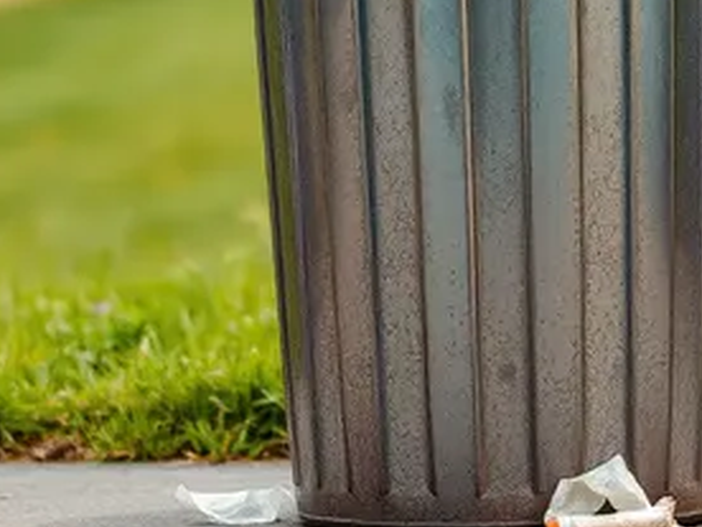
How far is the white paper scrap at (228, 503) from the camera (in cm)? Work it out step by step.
Edges: (179, 503), (295, 503)
Physical size ~ 19.0 cm
Size in pixels = 295 - 179 = 116 px
Focal length ~ 3080 px
Distance from the camera = focal length * physical size / size in pixels = 3080 * 19.0 / 116 = 504.5 cm
